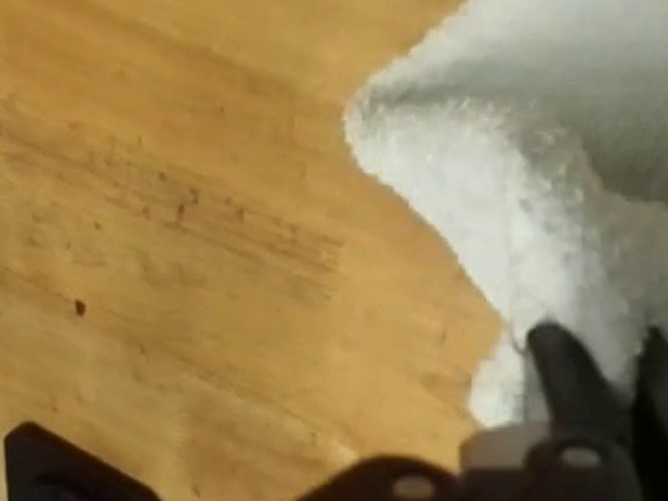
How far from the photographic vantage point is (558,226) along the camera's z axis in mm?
158

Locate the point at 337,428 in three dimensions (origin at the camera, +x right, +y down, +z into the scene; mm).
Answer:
(1, 57, 380)

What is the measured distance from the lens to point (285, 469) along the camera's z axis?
0.40 metres

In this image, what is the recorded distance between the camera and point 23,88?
0.39m

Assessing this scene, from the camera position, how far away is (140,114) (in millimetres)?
364

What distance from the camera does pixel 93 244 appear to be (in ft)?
1.32

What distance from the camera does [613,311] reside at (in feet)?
0.51

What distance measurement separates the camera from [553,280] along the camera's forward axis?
15.9 centimetres

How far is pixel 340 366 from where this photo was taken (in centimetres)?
36.6

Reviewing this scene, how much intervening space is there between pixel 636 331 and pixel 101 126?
251 millimetres

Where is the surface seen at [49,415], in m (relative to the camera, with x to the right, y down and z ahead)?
(-0.108, 0.063, 0.460)

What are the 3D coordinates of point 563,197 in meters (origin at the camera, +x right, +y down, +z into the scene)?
(0.031, -0.007, 0.159)

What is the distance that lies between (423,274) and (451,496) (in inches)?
8.48

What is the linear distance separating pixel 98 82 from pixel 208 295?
7.5cm

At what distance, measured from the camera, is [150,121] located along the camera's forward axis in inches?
14.29
